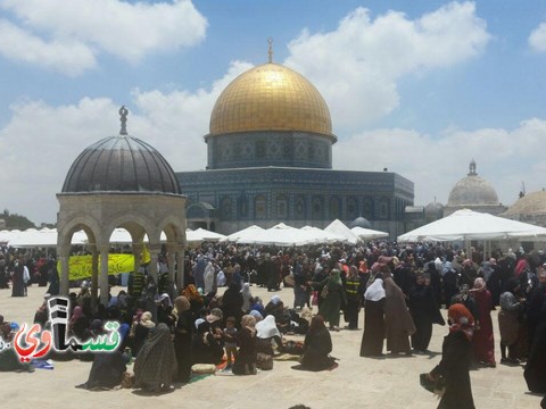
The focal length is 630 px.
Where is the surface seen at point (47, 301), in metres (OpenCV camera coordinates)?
(-3.55, 1.53, 10.01)

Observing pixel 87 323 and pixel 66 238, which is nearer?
pixel 87 323

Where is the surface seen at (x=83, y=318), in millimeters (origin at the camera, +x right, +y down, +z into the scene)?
(-2747, 1658, 9226)

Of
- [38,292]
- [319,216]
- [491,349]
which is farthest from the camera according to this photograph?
[319,216]

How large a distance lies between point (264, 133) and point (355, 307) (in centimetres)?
3014

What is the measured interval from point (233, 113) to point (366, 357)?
3397 cm

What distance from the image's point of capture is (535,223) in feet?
109

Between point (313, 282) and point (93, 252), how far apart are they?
15.5 ft

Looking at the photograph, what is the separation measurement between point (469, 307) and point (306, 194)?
103ft

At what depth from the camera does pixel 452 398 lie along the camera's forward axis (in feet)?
17.4

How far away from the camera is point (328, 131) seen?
141 feet

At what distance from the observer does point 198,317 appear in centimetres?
936

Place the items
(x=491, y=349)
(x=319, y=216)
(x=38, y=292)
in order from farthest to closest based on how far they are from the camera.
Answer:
(x=319, y=216), (x=38, y=292), (x=491, y=349)

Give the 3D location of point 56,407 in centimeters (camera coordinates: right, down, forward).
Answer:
(-225, 210, 660)

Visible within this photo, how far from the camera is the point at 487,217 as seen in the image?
1447cm

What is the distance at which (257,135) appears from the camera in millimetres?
41178

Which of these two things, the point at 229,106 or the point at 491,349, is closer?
the point at 491,349

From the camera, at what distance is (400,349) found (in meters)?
9.14

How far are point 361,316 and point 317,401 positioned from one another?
7.19 m

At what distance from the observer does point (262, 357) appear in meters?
8.34

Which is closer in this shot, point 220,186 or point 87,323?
point 87,323

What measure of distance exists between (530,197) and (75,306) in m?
36.0

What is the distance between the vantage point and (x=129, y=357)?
8454mm
